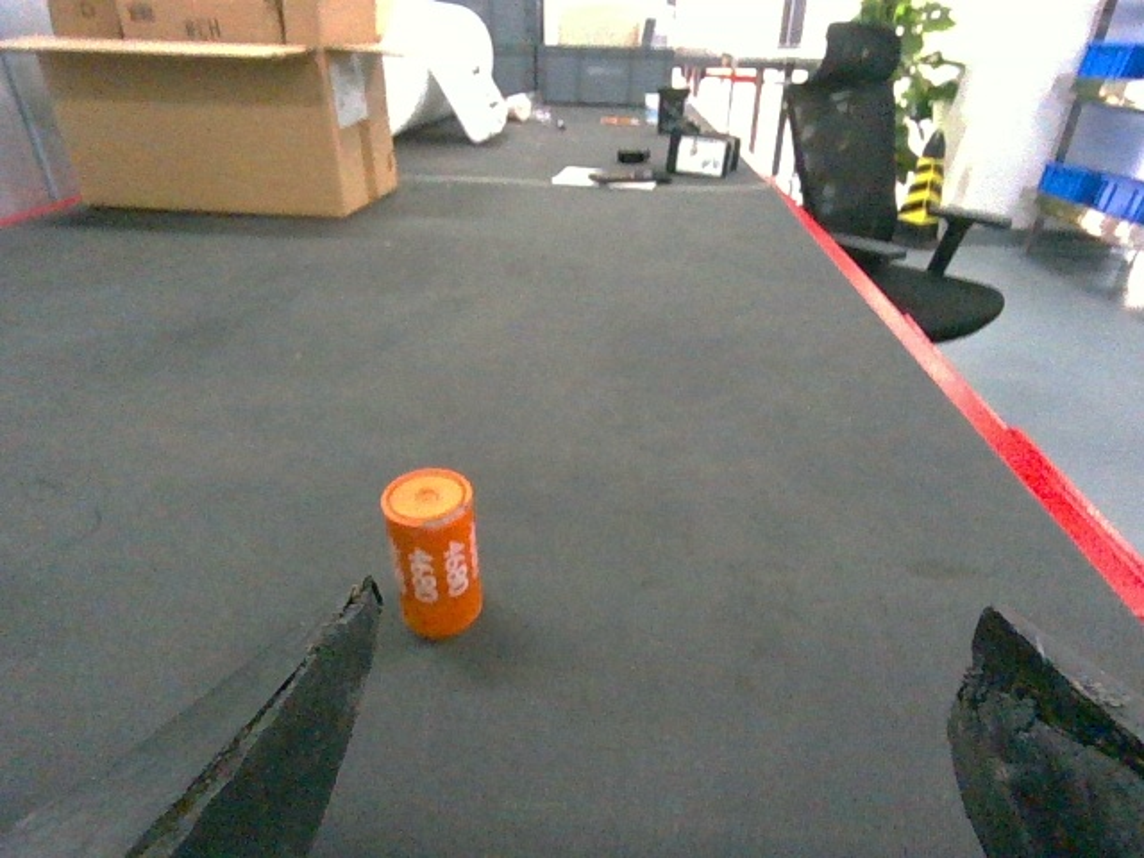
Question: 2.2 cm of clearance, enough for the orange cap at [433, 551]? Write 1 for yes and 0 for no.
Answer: 0

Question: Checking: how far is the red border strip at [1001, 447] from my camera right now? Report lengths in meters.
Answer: 0.584 m.

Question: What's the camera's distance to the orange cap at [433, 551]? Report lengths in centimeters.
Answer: 35.3 cm.

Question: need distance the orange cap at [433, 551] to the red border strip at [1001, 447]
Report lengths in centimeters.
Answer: 47.7 cm.

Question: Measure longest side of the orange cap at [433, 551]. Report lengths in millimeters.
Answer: 92 mm.

